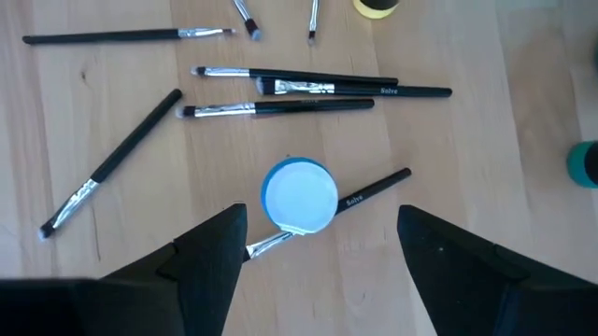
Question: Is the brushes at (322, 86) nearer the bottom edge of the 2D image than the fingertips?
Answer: no

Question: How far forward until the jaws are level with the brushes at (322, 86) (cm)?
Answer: 12.0

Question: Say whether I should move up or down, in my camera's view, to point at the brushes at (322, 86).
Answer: up

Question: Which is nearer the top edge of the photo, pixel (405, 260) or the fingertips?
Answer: the fingertips

